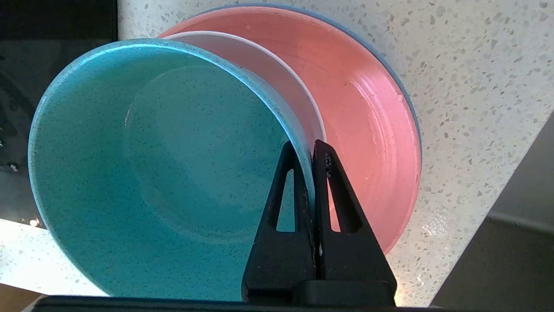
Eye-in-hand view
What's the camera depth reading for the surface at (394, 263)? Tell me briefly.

That's 9.8 inches.

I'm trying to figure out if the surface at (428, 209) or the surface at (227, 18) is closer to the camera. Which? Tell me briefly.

The surface at (227, 18), I think.

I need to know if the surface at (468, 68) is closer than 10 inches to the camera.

Yes

